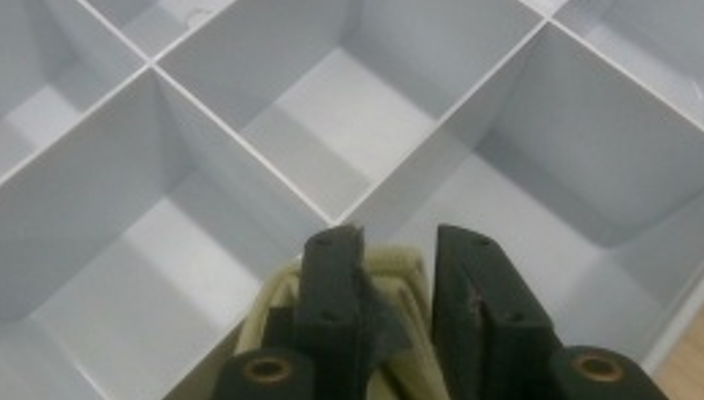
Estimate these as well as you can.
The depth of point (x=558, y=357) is 7.4 cm.
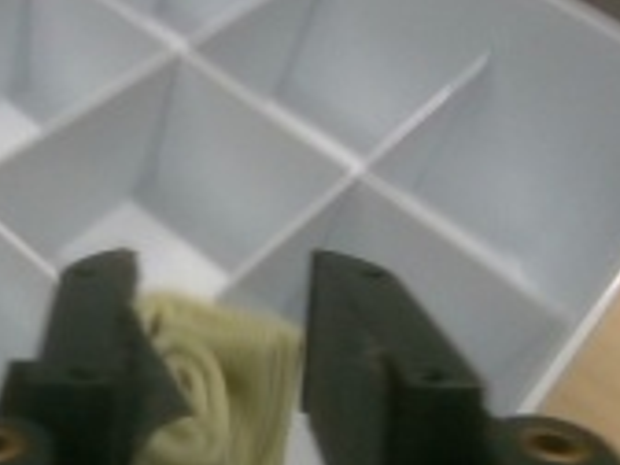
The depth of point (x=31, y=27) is 25.6 cm.
